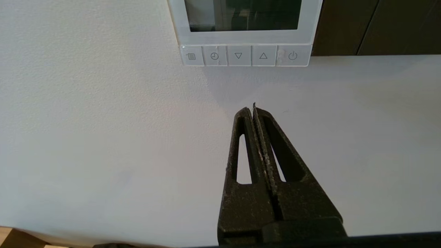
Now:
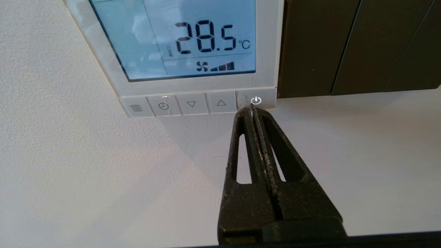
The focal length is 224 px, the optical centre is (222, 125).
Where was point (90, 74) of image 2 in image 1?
[152, 27]
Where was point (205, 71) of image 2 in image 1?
[255, 24]
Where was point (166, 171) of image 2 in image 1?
[200, 124]
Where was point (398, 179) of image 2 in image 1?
[407, 145]
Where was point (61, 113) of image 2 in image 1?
[121, 62]
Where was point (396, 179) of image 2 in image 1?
[405, 145]
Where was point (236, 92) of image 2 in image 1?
[278, 46]
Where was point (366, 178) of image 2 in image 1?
[377, 142]
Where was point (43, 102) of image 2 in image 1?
[108, 52]
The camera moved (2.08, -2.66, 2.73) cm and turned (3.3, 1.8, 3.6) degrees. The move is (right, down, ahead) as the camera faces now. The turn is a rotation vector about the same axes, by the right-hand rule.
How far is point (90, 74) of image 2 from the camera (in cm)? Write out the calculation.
Match in image 1: (152, 27)
Lens distortion: small
Corrected for the turn = (152, 27) rotated by (-3.3, -1.8, -3.6) degrees = (140, 46)
Disparity in x = 140 − 90 = 50 px
Pixels from centre = 140 − 222 = -82 px
Depth = (focal length × move right − pixels from centre × move ahead) / disparity = (224 × 2.08 − (-82) × 2.73) / 50 = (465.92 − (-223.86)) / 50 = 689.78 / 50 = 13.8 cm
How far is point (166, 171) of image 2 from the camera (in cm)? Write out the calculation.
Match in image 1: (200, 124)
Lens distortion: small
Corrected for the turn = (200, 124) rotated by (-3.3, -1.8, -3.6) degrees = (193, 139)
Disparity in y = 139 − 171 = -32 px
Pixels from centre = 139 − 125 = 14 px
Depth = (focal length × move down − pixels from centre × move ahead) / disparity = (224 × (-2.66) − 14 × 2.73) / (-32) = (-595.84 − 38.22) / (-32) = -634.06 / (-32) = 19.8 cm
